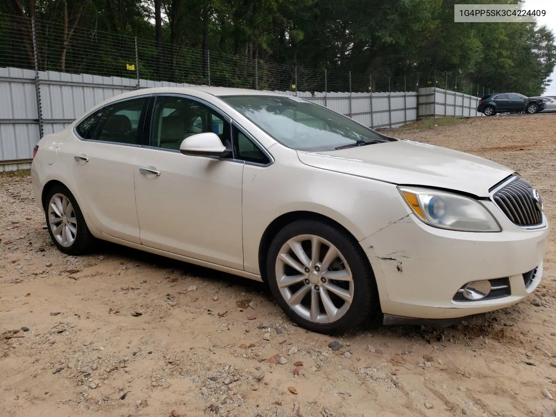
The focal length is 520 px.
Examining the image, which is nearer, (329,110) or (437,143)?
(329,110)

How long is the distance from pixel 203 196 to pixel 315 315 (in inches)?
45.1

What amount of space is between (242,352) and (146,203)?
1.56 m

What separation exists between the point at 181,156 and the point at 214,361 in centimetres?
159

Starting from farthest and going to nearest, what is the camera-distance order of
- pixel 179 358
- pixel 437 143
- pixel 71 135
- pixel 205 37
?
1. pixel 205 37
2. pixel 437 143
3. pixel 71 135
4. pixel 179 358

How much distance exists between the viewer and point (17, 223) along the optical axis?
21.0 feet

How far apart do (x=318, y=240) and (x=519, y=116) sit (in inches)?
1091

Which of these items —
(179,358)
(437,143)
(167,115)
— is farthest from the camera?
(437,143)

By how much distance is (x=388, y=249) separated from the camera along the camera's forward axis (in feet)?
9.38

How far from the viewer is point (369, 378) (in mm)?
2771

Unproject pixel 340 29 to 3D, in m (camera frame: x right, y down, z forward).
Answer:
(3.74, -10.69, 31.14)

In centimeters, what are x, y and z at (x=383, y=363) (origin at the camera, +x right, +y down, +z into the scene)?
(59, 87, 292)

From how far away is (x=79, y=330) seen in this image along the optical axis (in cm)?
335

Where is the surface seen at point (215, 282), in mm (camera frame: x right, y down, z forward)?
(-505, 597, 4230)

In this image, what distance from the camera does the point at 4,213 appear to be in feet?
23.1

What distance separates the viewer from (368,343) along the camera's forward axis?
124 inches

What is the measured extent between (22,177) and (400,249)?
32.7 feet

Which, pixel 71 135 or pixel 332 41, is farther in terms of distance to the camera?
pixel 332 41

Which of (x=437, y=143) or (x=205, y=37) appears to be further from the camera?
(x=205, y=37)

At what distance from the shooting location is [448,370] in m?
2.83

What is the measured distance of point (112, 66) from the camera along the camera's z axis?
44.4 ft

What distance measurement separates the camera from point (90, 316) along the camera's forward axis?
11.7 feet

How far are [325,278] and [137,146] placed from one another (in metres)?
2.02
